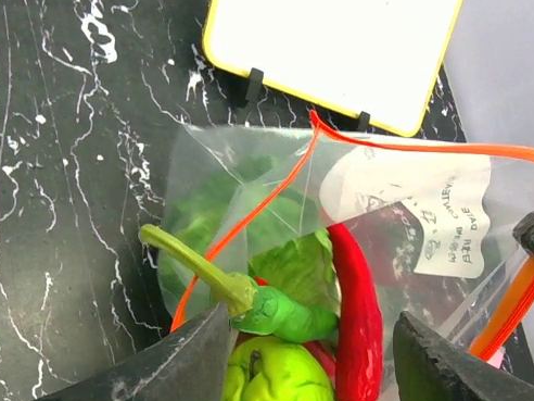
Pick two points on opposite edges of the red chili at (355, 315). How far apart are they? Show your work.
Real size ~ 2.1 cm
Endpoints: (341, 316), (381, 314)
Size in pixels = sqrt((381 - 341)**2 + (316 - 314)**2) = 40 px
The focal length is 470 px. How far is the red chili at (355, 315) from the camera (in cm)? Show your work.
Distance = focal length * real size / size in pixels = 470 * 2.1 / 40 = 24.7 cm
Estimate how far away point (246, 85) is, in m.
0.446
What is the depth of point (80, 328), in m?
0.340
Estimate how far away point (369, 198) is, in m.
0.206
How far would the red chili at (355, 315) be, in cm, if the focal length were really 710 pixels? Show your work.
Distance = focal length * real size / size in pixels = 710 * 2.1 / 40 = 37.3 cm
